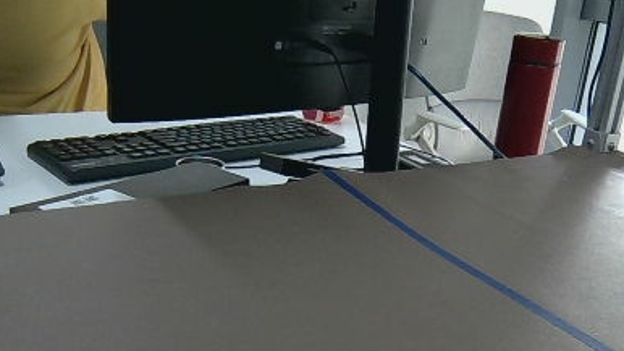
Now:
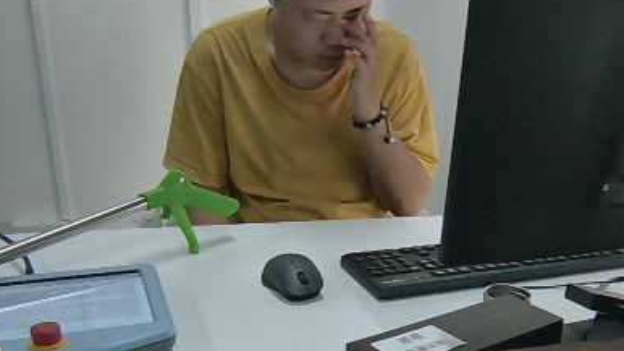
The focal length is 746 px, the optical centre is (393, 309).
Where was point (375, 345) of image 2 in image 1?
[43, 207]
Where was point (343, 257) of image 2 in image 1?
[29, 146]
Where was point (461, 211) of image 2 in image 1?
[123, 62]
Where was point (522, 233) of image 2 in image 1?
[195, 90]
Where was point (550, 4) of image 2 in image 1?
out of view
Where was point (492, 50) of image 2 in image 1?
out of view
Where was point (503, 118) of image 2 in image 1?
out of view
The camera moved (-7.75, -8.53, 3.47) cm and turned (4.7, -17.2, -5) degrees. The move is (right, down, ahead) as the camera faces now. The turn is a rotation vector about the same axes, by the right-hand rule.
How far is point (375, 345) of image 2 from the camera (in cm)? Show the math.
Same point in image 1: (43, 207)
Lens distortion: small
Corrected for the turn = (43, 207) rotated by (-4.7, 17.2, 5) degrees = (297, 257)
Parallax in y = 257 - 345 = -88 px
Pixels from centre = 257 - 309 = -52 px
Depth = (focal length · move down - pixels from centre · move ahead) / parallax = (746 · (-8.53) - (-52) · 3.47) / (-88) = (-6363.38 - (-180.44)) / (-88) = -6182.94 / (-88) = 70.3 cm
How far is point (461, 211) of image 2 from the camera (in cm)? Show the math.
Same point in image 1: (123, 62)
Lens distortion: small
Corrected for the turn = (123, 62) rotated by (-4.7, 17.2, 5) degrees = (379, 129)
Parallax in x = 379 - 461 = -82 px
Pixels from centre = 379 - 393 = -14 px
Depth = (focal length · move right - pixels from centre · move ahead) / parallax = (746 · (-7.75) - (-14) · 3.47) / (-82) = (-5781.5 - (-48.58)) / (-82) = -5732.92 / (-82) = 69.9 cm
